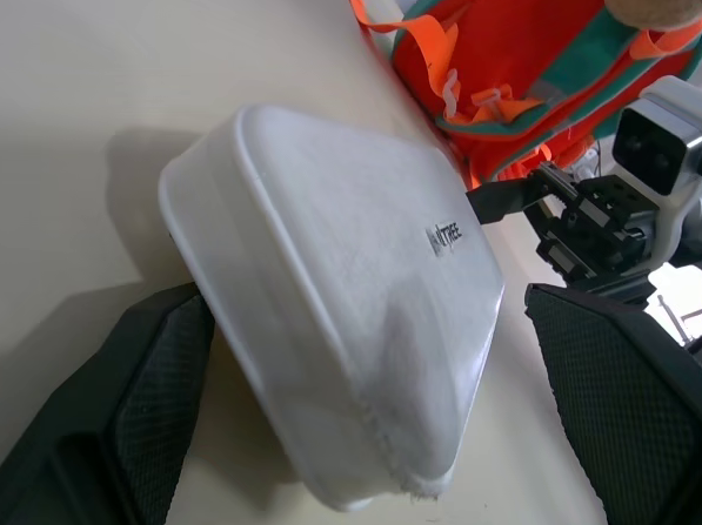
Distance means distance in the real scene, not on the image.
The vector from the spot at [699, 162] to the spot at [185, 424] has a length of 25 centimeters.
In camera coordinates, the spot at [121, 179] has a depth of 10 centimeters.
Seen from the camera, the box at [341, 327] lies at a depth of 7 centimeters.
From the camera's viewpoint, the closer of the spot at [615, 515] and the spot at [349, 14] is the spot at [615, 515].
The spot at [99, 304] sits 8 centimeters from the camera.
